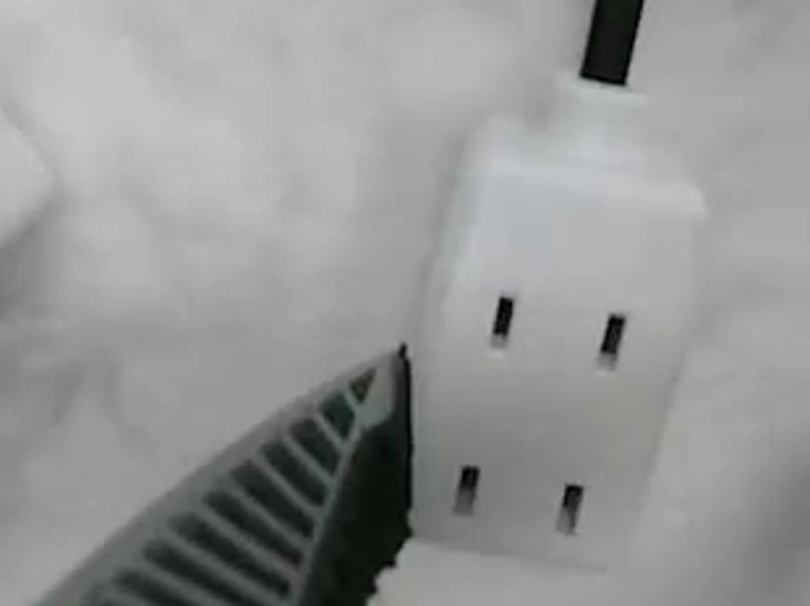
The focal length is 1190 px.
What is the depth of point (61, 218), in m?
0.139
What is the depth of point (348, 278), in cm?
14.1
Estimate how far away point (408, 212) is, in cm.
13.8
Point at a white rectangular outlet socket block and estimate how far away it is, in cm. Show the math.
Position in the image: (565, 288)
Opposite edges: (503, 552), (612, 86)
Size in the image = √((612 − 503)² + (552 − 86)²) = 479 px
True size ≈ 5.2 cm
Distance from the camera = focal length × true size / size in the image = 1190 × 5.2 / 479 = 12.9 cm
